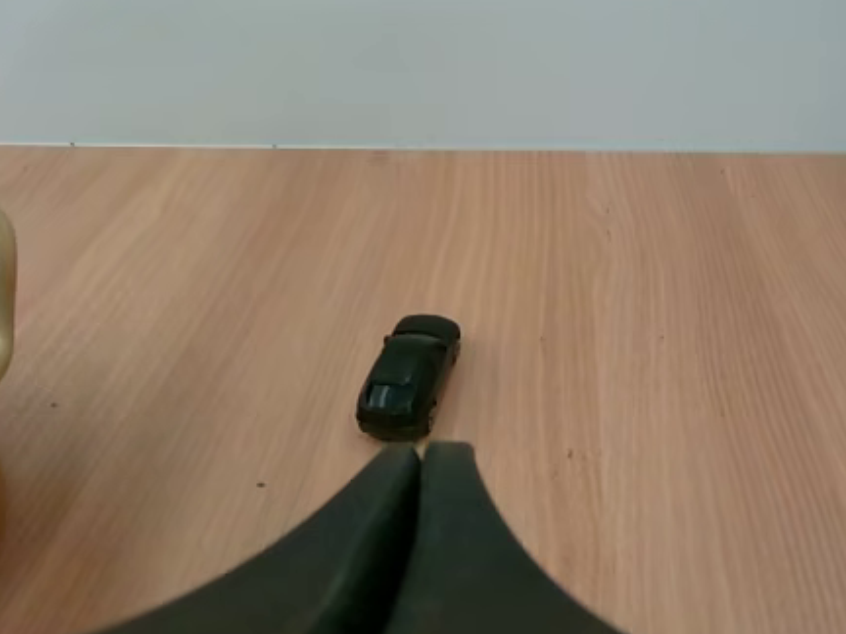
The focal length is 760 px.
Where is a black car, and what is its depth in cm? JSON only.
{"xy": [404, 382], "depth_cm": 28.6}
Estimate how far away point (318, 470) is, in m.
0.277
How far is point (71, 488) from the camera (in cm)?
27.2
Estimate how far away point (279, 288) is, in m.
0.368
